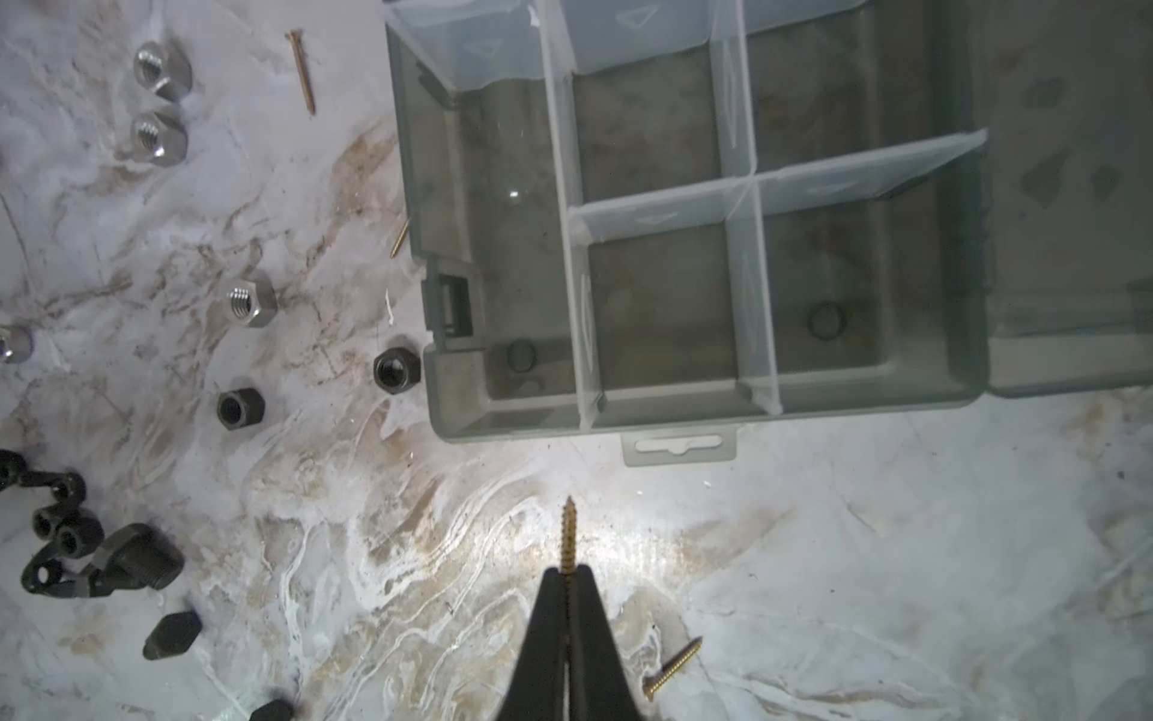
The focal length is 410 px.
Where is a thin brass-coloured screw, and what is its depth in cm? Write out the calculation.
Location: (690, 649)
Endpoints: (644, 694), (698, 636)
Size in pixels = √((698 - 644)² + (694 - 636)²) = 79 px
True size ≈ 4.1 cm
Distance from the camera = focal length · true size / size in pixels = 410 · 4.1 / 79 = 21.3 cm
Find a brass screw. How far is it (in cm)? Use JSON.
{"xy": [293, 33], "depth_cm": 21.8}
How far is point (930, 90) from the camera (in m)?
0.166
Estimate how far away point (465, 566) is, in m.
0.223
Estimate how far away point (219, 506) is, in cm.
25.3
